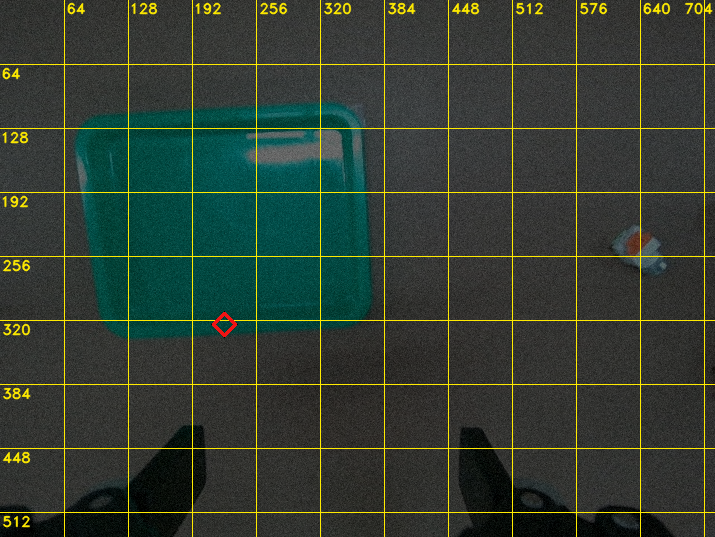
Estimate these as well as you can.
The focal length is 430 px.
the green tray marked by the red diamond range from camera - 529 mm.
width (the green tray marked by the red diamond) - 336 mm.
